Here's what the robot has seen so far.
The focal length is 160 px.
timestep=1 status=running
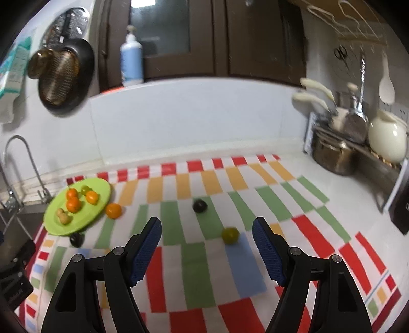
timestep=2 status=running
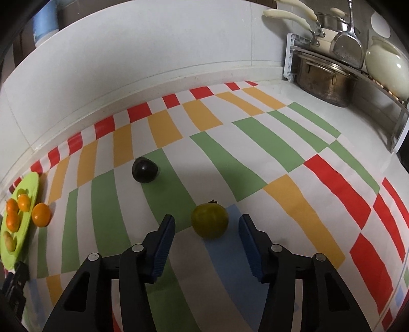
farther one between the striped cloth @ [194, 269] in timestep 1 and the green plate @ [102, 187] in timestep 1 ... The green plate
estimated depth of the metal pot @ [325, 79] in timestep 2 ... 256 millimeters
